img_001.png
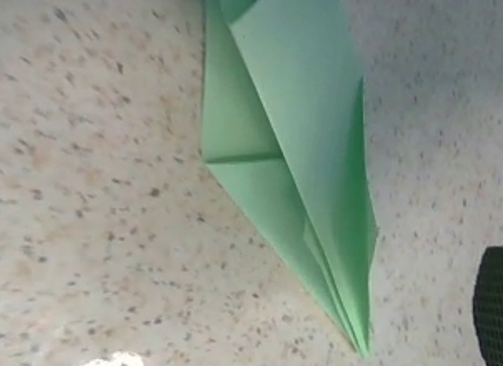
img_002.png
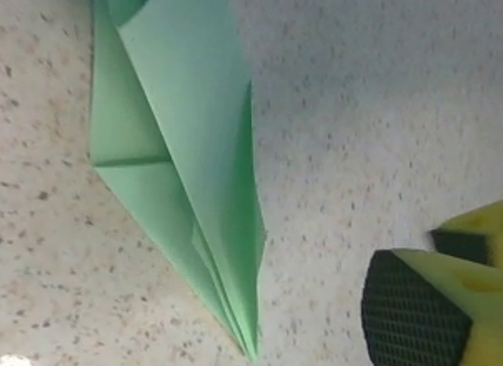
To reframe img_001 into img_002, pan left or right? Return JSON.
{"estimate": "right"}

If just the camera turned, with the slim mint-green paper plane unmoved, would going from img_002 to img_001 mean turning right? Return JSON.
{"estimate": "no"}

